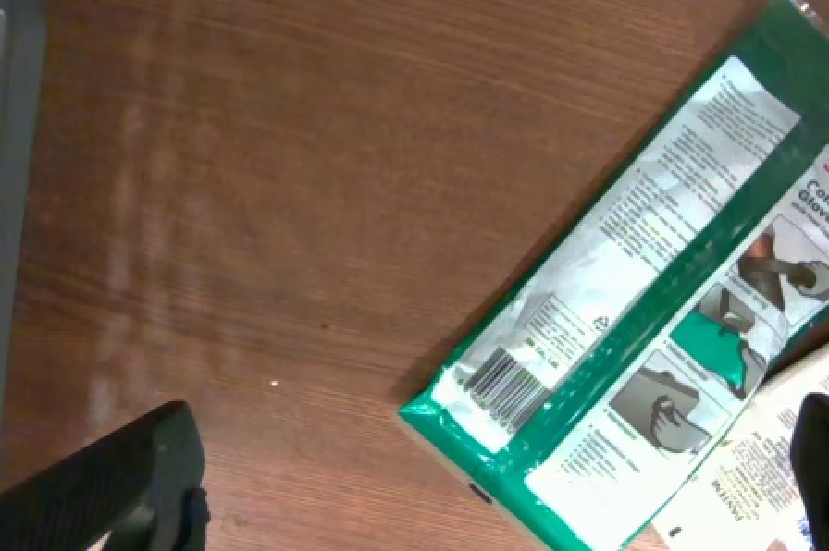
The approach depth from the fingertips to the package at (792, 169) is about 227 mm.
I need to move sideways to line up with the package at (792, 169), and the move is 155 mm to the right.
